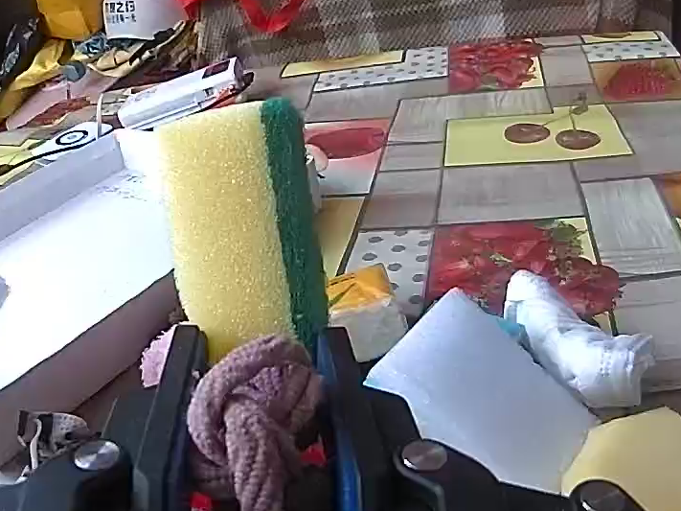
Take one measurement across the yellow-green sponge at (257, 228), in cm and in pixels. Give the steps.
Real span ≈ 2.8 cm
Opposite edges: (171, 242), (314, 220)
Apparent span = √((314 − 171)² + (242 − 220)²) = 145 px
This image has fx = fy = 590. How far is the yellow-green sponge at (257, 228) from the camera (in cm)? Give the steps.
Distance from the camera = focal length × real span ÷ apparent span = 590 × 2.8 ÷ 145 = 11.4 cm
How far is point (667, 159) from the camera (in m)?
0.38
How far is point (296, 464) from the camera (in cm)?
8.5
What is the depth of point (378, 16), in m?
0.85
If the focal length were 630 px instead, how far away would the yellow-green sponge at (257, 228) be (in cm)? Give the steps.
Distance from the camera = focal length × real span ÷ apparent span = 630 × 2.8 ÷ 145 = 12.2 cm
